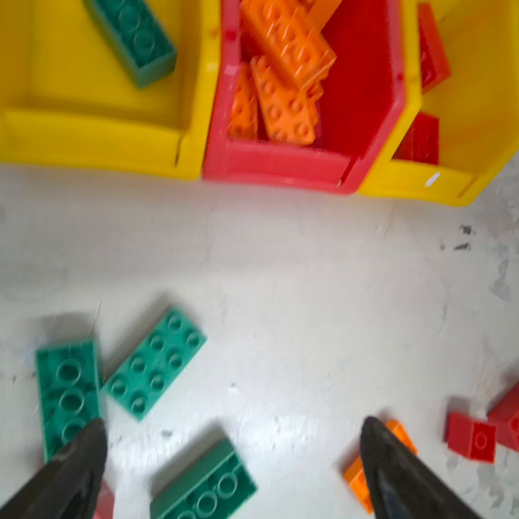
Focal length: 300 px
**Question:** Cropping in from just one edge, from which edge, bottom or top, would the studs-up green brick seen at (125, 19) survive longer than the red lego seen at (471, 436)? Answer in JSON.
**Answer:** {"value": "bottom"}

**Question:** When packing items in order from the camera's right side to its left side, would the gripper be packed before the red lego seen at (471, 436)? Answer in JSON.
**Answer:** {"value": "no"}

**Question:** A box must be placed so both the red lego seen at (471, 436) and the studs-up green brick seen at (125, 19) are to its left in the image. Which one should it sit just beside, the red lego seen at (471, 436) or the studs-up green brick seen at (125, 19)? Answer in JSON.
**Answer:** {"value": "the red lego"}

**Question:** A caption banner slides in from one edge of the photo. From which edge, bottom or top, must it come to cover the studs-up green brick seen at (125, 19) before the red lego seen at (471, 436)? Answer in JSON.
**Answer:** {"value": "top"}

